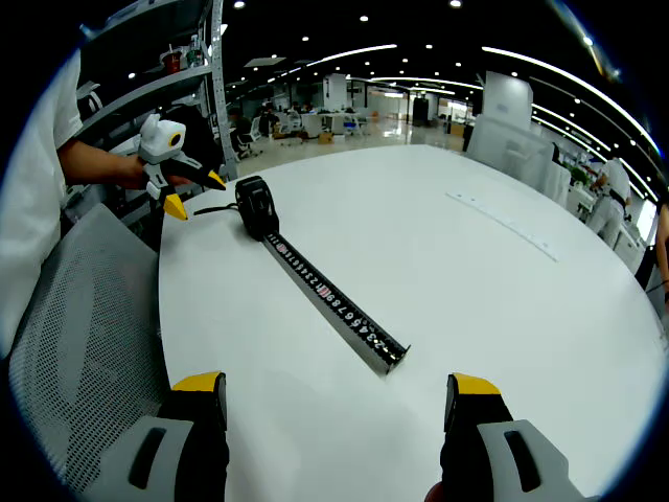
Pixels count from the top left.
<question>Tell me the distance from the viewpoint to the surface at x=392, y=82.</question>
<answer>approximately 444 centimetres</answer>
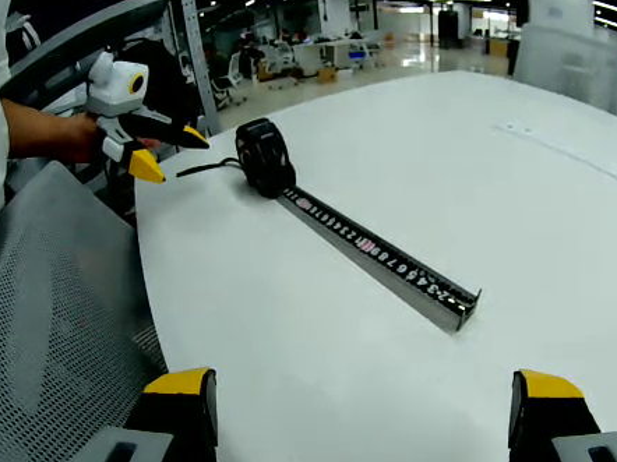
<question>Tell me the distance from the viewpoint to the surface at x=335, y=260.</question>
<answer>approximately 25 centimetres</answer>
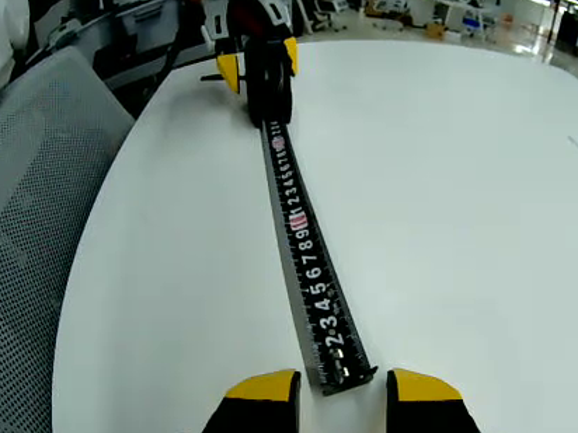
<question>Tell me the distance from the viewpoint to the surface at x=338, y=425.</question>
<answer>approximately 11 centimetres</answer>
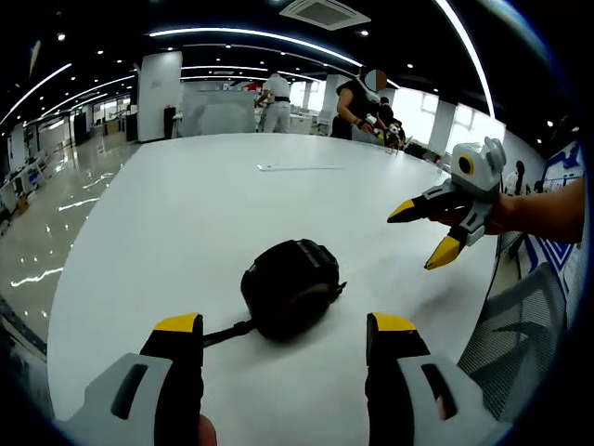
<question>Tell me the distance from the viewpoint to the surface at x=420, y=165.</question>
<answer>approximately 120 centimetres</answer>
